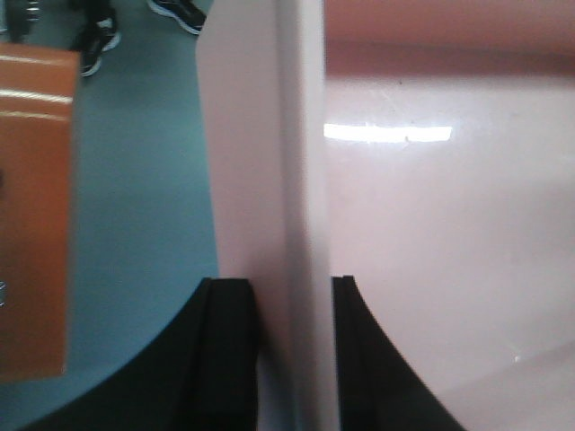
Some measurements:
Operator: Is the spot at [275, 155] in front of the spot at [246, 160], as seen from the camera?
Robot: yes
Operator: how far the spot at [275, 155] from the spot at [466, 20]
Round it.
Robot: 16 centimetres
Operator: Check whether the distance from the camera to the spot at [367, 217] exceeds 41 centimetres.
Robot: no
Operator: which is nearer, the spot at [466, 20] or the spot at [233, 167]
Robot: the spot at [233, 167]
